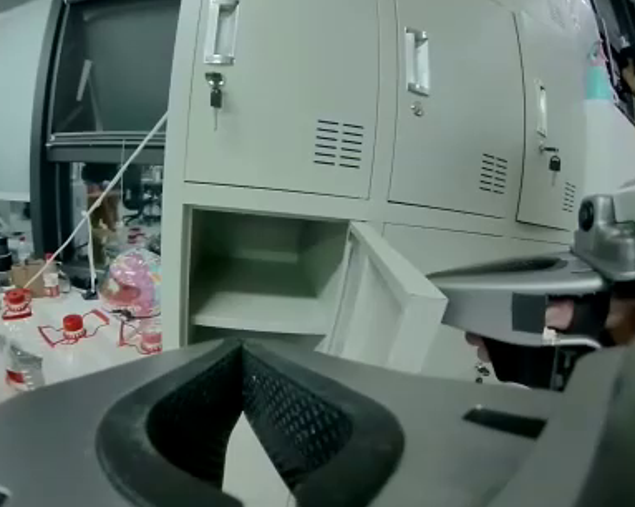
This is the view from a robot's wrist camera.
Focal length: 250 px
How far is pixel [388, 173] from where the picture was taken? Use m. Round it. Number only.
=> 0.36
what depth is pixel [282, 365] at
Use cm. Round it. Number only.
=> 9
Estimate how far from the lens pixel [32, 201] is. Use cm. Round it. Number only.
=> 66
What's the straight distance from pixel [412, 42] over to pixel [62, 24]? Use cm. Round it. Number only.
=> 152
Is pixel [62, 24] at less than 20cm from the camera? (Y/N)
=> N
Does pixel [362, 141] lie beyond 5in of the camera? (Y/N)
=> Y
